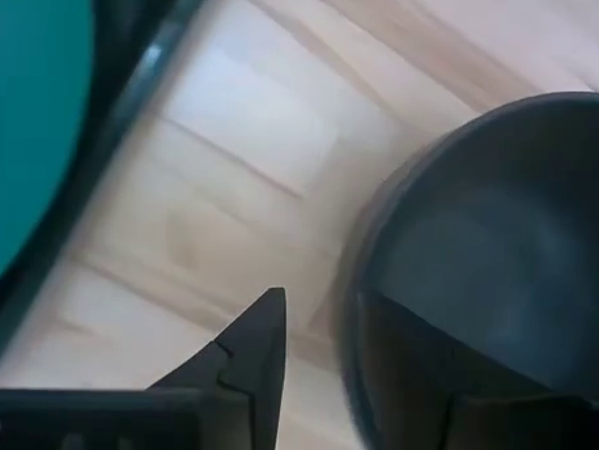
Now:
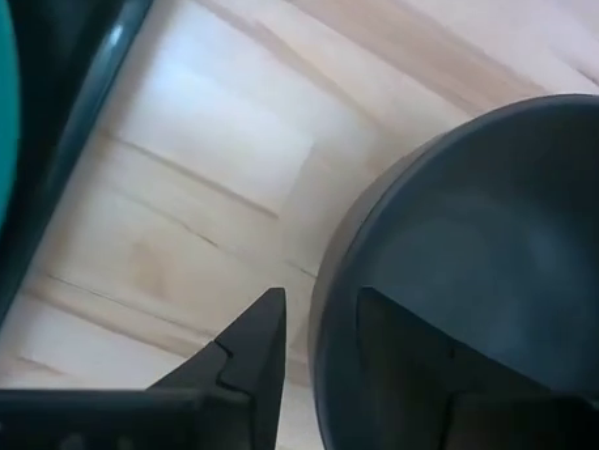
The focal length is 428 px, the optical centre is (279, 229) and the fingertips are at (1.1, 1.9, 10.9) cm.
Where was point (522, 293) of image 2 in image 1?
[526, 285]
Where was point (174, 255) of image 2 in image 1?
[206, 229]
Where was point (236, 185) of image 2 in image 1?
[264, 166]
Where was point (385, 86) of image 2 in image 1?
[406, 84]
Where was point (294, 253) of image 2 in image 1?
[316, 233]
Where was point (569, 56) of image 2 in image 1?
[577, 68]
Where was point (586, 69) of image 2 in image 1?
[592, 82]
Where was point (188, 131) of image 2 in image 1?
[226, 114]
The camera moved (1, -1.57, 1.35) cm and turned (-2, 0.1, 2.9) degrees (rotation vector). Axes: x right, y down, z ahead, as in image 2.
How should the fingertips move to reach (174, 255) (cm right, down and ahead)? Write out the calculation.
In image 1: (206, 229)
Lens distortion: small
Without the rotation = (206, 229) rotated by (2, -0.1, -2.9) degrees = (205, 218)
Parallax in y = 218 - 255 = -37 px
Pixels from centre = 218 - 229 = -11 px
Depth = (focal length · move down - pixels from centre · move ahead) / parallax = (428 · (-1.57) - (-11) · 1.35) / (-37) = (-671.96 - (-14.85)) / (-37) = -657.11 / (-37) = 17.8 cm
Right of the camera = (x - centre x) · depth / focal length = (174 - 279) · 17.8 / 428 = -4.4 cm
Down from the camera = (y - centre y) · depth / focal length = (255 - 229) · 17.8 / 428 = 1.1 cm
Offset = (right, down, depth) - fingertips = (-4.4, 1.1, 17.8) - (1.1, 1.9, 10.9) = (-5.5, -0.8, 6.9) cm
Between the fingers? no
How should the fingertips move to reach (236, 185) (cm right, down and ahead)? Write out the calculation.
In image 1: (264, 166)
Lens distortion: small
Without the rotation = (264, 166) rotated by (2, -0.1, -2.9) degrees = (260, 152)
Parallax in y = 152 - 185 = -33 px
Pixels from centre = 152 - 229 = -77 px
Depth = (focal length · move down - pixels from centre · move ahead) / parallax = (428 · (-1.57) - (-77) · 1.35) / (-33) = (-671.96 - (-103.95)) / (-33) = -568.01 / (-33) = 17.2 cm
Right of the camera = (x - centre x) · depth / focal length = (236 - 279) · 17.2 / 428 = -1.7 cm
Down from the camera = (y - centre y) · depth / focal length = (185 - 229) · 17.2 / 428 = -1.8 cm
Offset = (right, down, depth) - fingertips = (-1.7, -1.8, 17.2) - (1.1, 1.9, 10.9) = (-2.8, -3.7, 6.3) cm
Between the fingers? no
